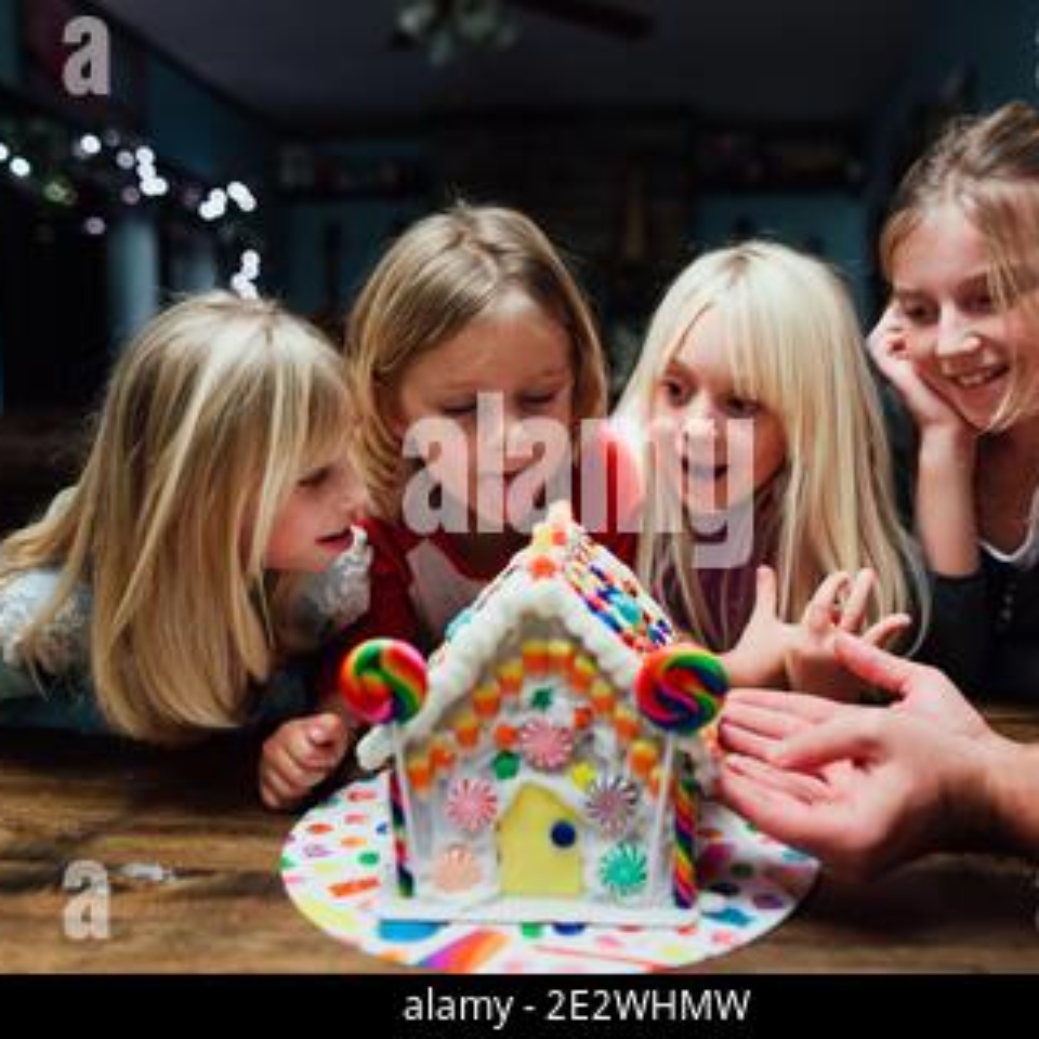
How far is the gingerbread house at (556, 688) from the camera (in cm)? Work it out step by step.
Opposite edges: (559, 503), (559, 922)
Real size ≈ 27.6 cm
Apparent size = 922 − 503 = 419 px
Focal length ≈ 1200 px
Distance from the camera = focal length × real size / apparent size = 1200 × 27.6 / 419 = 79.0 cm
